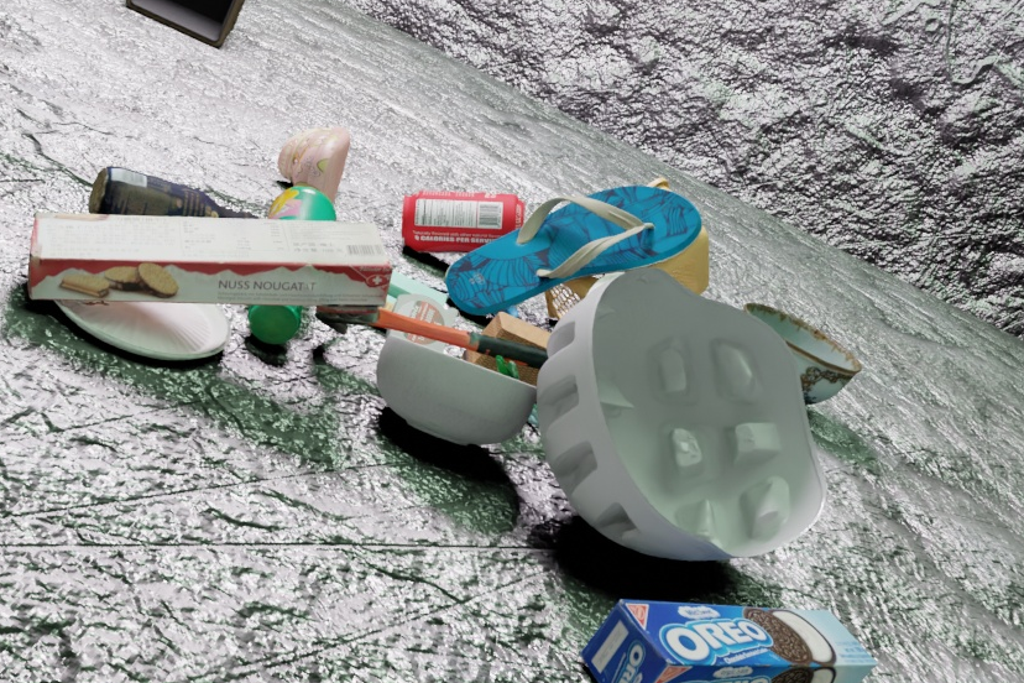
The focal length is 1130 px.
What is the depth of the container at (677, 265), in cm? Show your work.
Edge pixels: (670, 190), (549, 318)
True size ~ 20.9 cm
Apparent size = sqrt((670 - 549)**2 + (318 - 190)**2) = 176 px
Depth = focal length * true size / apparent size = 1130 * 20.9 / 176 = 134.2 cm
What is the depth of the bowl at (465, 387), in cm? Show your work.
Edge pixels: (376, 367), (527, 420)
True size ~ 13.1 cm
Apparent size = sqrt((527 - 376)**2 + (420 - 367)**2) = 160 px
Depth = focal length * true size / apparent size = 1130 * 13.1 / 160 = 92.5 cm
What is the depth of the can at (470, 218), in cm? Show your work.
Edge pixels: (402, 217), (523, 222)
True size ~ 14.6 cm
Apparent size = sqrt((523 - 402)**2 + (222 - 217)**2) = 121 px
Depth = focal length * true size / apparent size = 1130 * 14.6 / 121 = 136.3 cm
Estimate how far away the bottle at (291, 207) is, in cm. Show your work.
Edge pixels: (311, 186), (261, 343)
True size ~ 15.2 cm
Apparent size = sqrt((311 - 261)**2 + (343 - 186)**2) = 165 px
Depth = focal length * true size / apparent size = 1130 * 15.2 / 165 = 104.1 cm
